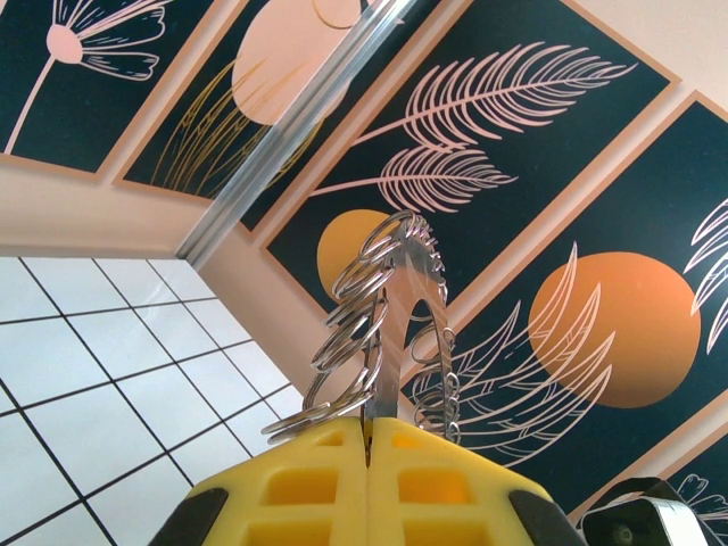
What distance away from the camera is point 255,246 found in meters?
0.841

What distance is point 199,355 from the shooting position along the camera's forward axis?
636 mm

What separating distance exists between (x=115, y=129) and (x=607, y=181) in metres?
0.674

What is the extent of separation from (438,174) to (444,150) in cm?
3.9

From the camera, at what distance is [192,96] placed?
60.2 centimetres

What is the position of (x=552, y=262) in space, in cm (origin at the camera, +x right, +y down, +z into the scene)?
(29.0, -2.0, 68.3)

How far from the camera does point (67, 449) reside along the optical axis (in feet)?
1.310

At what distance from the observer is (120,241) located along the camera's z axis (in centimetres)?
69.5

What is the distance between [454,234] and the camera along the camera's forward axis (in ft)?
2.389

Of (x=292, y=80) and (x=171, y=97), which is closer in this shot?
(x=171, y=97)

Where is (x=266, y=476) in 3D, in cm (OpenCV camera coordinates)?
(-1.5, 3.1, 6.9)

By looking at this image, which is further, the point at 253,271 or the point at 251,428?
the point at 253,271

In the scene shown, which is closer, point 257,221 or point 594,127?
point 594,127

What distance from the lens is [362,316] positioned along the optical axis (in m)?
0.102

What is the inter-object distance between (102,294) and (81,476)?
26.6cm

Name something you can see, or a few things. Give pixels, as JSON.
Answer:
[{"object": "ring", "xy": [394, 306]}]

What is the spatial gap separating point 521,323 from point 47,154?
2.202 feet

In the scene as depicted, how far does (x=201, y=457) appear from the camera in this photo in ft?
1.640
